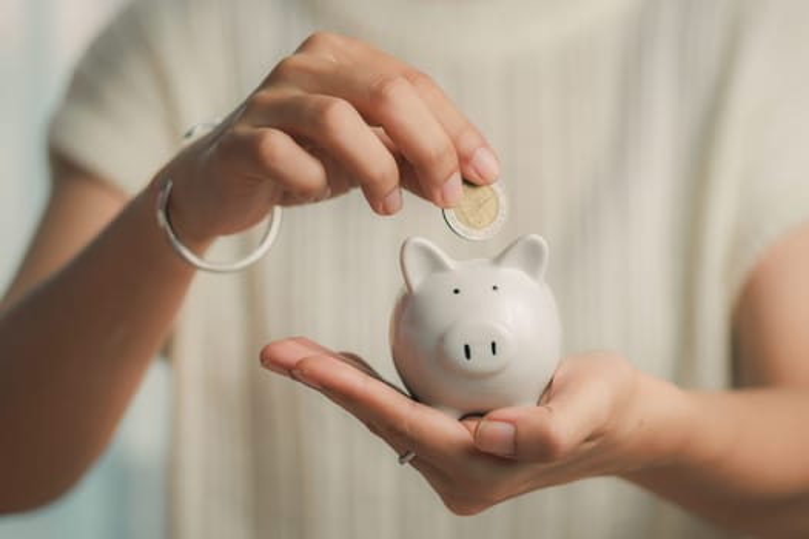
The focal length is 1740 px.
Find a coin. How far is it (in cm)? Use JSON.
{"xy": [478, 211], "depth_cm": 69.9}
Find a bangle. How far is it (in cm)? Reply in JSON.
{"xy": [201, 261], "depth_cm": 71.5}
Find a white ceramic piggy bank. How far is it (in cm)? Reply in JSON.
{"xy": [475, 327], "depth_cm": 66.4}
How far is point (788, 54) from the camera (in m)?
0.938
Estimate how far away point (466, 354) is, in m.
0.665
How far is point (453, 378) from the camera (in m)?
0.671
